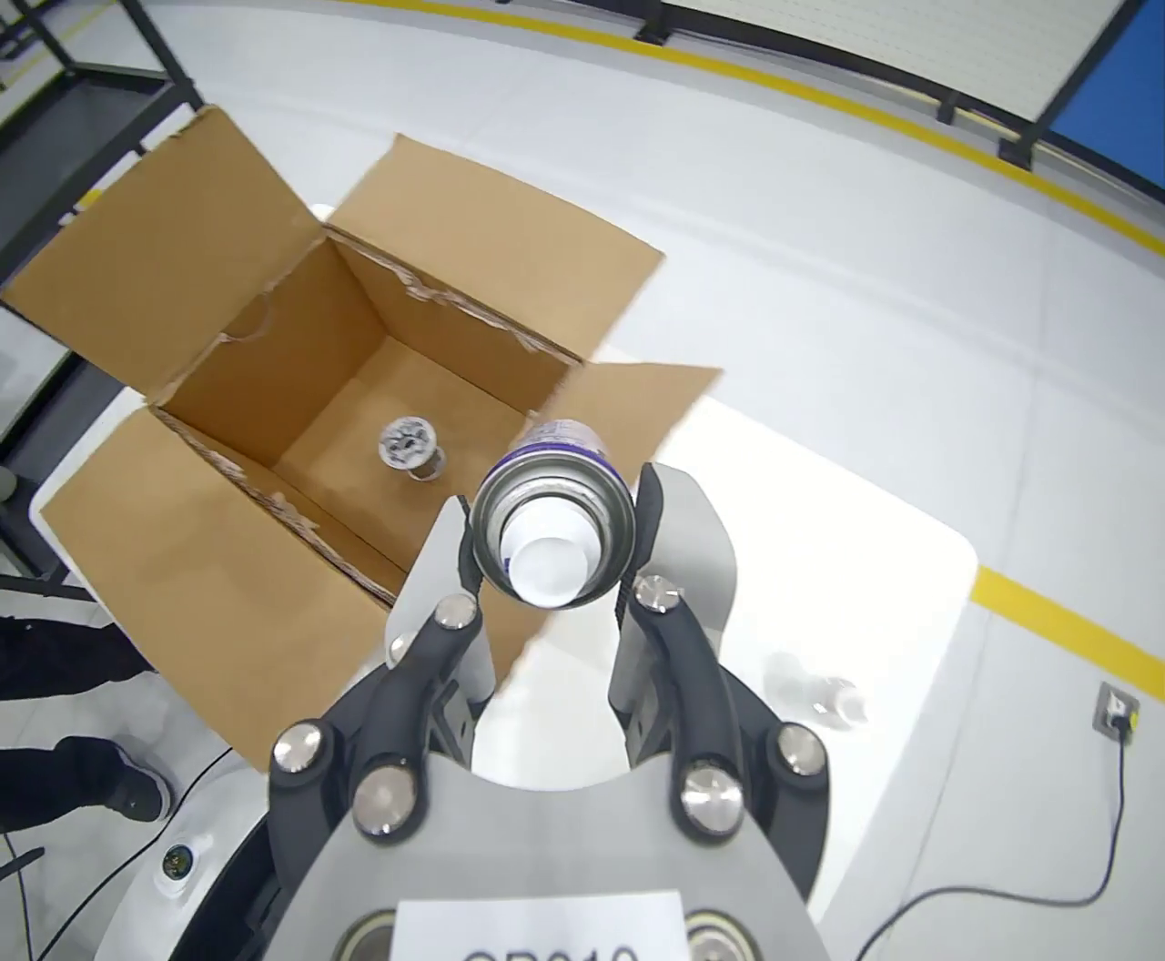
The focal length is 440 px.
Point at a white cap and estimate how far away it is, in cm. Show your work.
Position in the image: (552, 551)
Edges: (533, 500), (570, 602)
Apparent span = √((570 − 533)² + (602 − 500)²) = 109 px
Real span ≈ 2.2 cm
Depth = focal length × real span / apparent span = 440 × 2.2 / 109 = 8.9 cm
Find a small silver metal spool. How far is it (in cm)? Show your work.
Position in the image: (406, 445)
Edges: (402, 470), (427, 421)
Apparent span = √((427 − 402)² + (470 − 421)²) = 55 px
Real span ≈ 5.5 cm
Depth = focal length × real span / apparent span = 440 × 5.5 / 55 = 44.0 cm
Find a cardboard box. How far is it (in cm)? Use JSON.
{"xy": [240, 525], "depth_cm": 31.3}
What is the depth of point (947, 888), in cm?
76.4
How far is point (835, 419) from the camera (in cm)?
116.2
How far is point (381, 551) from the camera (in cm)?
45.7
